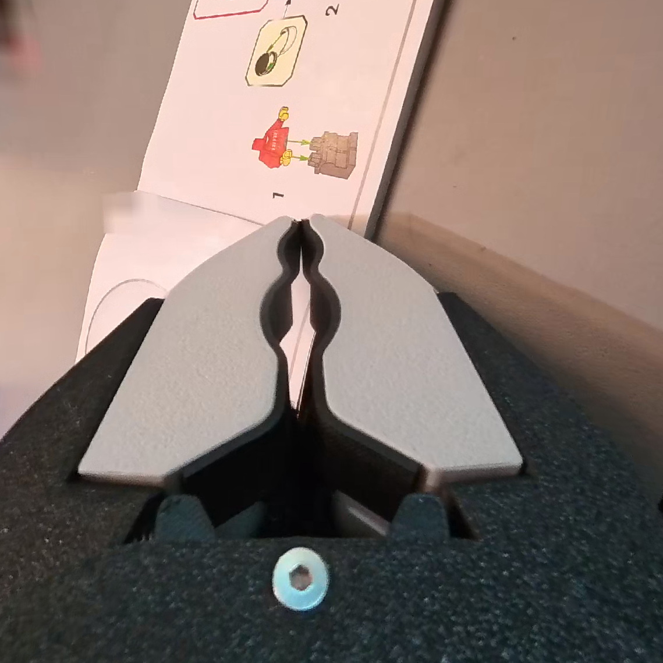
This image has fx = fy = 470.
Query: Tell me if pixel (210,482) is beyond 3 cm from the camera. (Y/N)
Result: Y
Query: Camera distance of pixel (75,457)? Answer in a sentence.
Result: Pixel (75,457) appears at a camera distance of 6.8 cm.
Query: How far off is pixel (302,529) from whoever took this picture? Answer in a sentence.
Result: Seen from the camera, pixel (302,529) lies at a depth of 12.3 cm.
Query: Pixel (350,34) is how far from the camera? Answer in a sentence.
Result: The depth at pixel (350,34) is 13.9 cm.
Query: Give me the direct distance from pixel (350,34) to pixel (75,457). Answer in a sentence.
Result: The direct distance between pixel (350,34) and pixel (75,457) works out to 14.1 cm.
